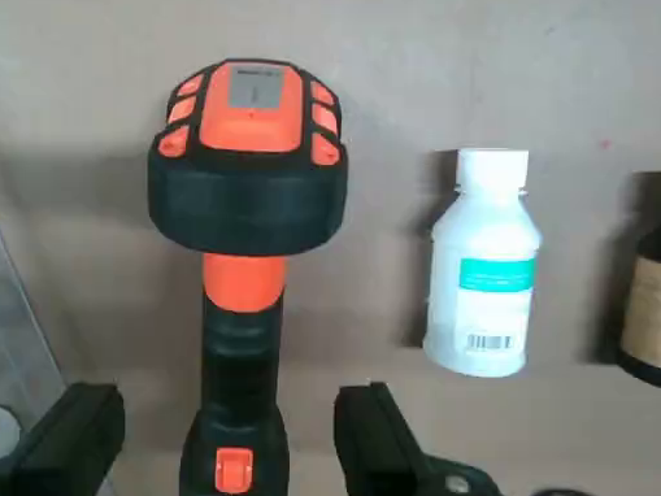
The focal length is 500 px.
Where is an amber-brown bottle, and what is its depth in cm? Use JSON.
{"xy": [655, 297], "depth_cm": 22.9}
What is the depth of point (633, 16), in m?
0.227
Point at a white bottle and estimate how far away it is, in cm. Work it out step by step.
Pixel: (479, 264)
Edge pixels: (476, 376), (493, 149)
Size in pixels = sqrt((493 - 476)**2 + (376 - 149)**2) = 228 px
True size ~ 9.9 cm
Depth = focal length * true size / size in pixels = 500 * 9.9 / 228 = 21.7 cm
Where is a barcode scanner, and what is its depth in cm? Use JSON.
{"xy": [247, 234], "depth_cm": 15.7}
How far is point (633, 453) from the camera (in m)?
0.279
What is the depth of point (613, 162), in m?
0.242
